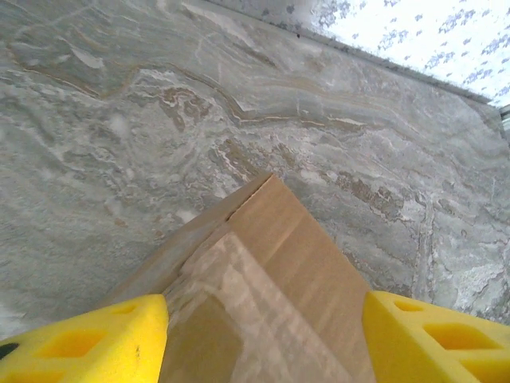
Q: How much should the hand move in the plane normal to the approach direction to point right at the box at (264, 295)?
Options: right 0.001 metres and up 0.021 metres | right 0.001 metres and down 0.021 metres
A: right 0.001 metres and down 0.021 metres
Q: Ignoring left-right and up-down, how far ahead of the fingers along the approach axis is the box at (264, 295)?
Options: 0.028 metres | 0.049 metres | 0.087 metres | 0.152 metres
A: 0.028 metres
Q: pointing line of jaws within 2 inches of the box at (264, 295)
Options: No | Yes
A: Yes
